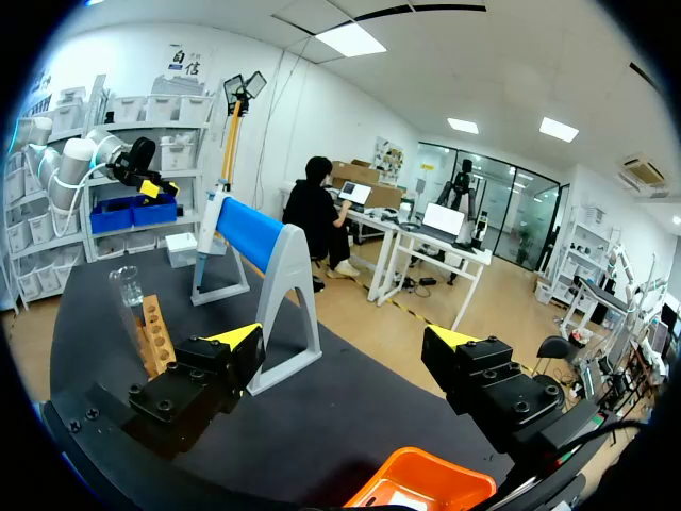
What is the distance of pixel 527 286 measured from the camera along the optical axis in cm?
303.2

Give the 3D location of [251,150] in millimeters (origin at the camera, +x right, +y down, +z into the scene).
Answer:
(-1102, -1159, 2315)

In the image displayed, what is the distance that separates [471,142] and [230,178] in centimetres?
537.0

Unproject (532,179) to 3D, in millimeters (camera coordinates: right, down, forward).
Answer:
(4407, -1628, 3709)

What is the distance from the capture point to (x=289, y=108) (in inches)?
96.80

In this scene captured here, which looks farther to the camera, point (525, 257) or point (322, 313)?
point (525, 257)

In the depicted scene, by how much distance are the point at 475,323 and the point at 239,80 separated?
319.9cm

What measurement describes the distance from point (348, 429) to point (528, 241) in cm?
574.7

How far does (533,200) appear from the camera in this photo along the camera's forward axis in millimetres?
3790

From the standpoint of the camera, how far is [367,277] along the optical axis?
98.33 inches

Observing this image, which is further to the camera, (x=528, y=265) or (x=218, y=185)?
(x=528, y=265)

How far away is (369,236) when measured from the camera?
367.4 cm

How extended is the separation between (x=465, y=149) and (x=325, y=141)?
376.6cm

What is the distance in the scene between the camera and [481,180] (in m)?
4.59

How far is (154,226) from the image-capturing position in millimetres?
1342

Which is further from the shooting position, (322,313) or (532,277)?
(532,277)

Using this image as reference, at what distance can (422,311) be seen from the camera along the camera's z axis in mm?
2022

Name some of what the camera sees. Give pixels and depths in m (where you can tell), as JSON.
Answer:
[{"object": "blue-barred stand", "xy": [253, 237], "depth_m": 0.297}, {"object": "wooden rack", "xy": [158, 335]}, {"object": "clear test tube", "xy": [126, 293]}, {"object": "orange tray", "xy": [426, 484]}]
